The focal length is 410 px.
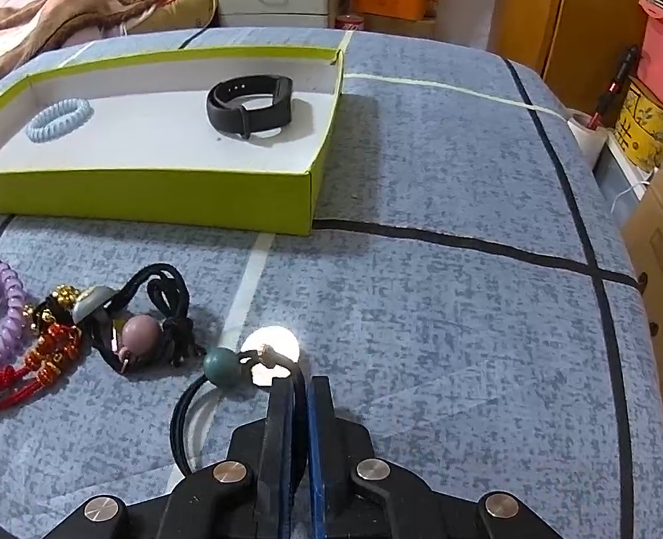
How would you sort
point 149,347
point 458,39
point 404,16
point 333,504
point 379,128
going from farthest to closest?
1. point 458,39
2. point 404,16
3. point 379,128
4. point 149,347
5. point 333,504

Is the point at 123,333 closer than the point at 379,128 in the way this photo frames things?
Yes

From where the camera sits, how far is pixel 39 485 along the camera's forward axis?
10.0cm

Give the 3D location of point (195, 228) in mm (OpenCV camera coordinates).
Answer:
(-61, -19, 179)

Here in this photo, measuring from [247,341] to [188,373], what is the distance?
0.078ft

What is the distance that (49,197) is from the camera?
0.17 m

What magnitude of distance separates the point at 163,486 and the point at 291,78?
25.5 centimetres

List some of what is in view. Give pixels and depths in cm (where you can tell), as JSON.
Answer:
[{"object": "black cord hair tie", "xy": [185, 420]}, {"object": "tray", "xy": [118, 202], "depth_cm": 17.0}, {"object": "green bead", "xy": [223, 366], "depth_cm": 12.7}, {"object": "round gold disc", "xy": [276, 341], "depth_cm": 13.7}]

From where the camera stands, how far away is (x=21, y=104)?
262 millimetres

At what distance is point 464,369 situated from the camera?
5.43 inches

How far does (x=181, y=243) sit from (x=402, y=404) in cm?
11.4

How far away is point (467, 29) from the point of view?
1.49 metres

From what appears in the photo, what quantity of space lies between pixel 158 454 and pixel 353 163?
0.17 metres

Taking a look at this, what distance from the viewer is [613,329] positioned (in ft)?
0.49

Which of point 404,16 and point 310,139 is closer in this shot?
point 310,139

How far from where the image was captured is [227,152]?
21.6cm

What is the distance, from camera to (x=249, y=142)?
0.729 ft

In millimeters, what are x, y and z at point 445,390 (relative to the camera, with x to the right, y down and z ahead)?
(39, 41, 132)
